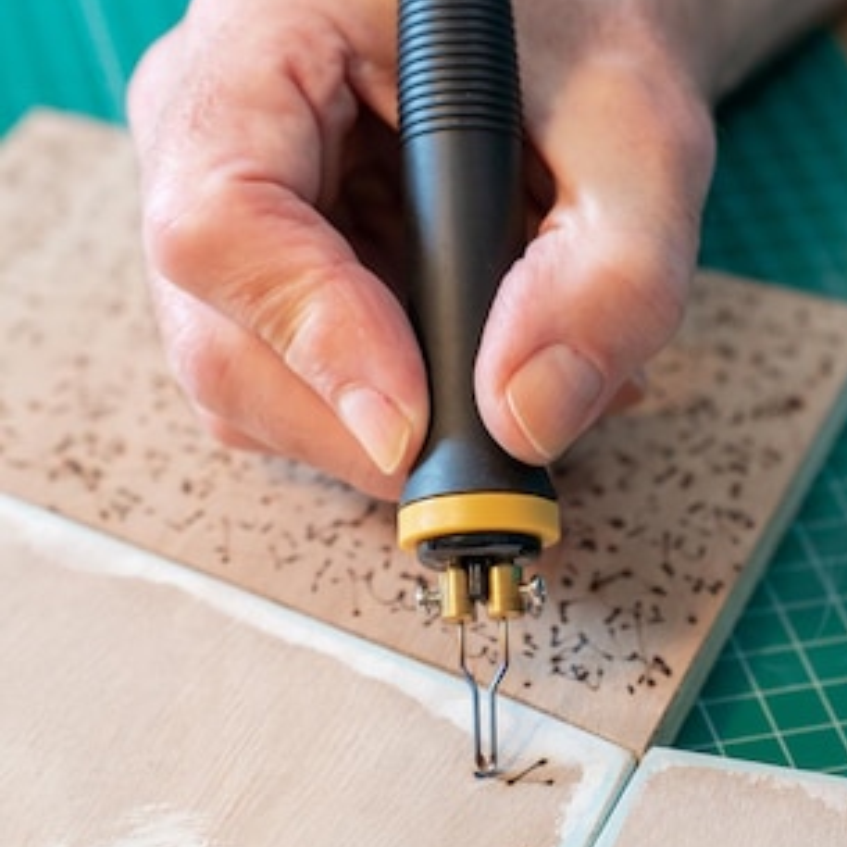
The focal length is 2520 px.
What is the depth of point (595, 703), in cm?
40.0
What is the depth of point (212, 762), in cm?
38.5
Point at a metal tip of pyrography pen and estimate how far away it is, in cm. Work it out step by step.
Position in the image: (487, 701)
Edges: (487, 773), (501, 620)
Size in pixels = √((501 - 487)² + (773 - 620)²) = 154 px
Real size ≈ 2.4 cm
Depth = focal length · real size / size in pixels = 2520 · 2.4 / 154 = 39.3 cm
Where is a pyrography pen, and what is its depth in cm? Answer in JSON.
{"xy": [437, 154], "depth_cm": 38.6}
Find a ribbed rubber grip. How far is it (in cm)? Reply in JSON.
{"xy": [459, 223], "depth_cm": 38.3}
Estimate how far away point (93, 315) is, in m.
0.46
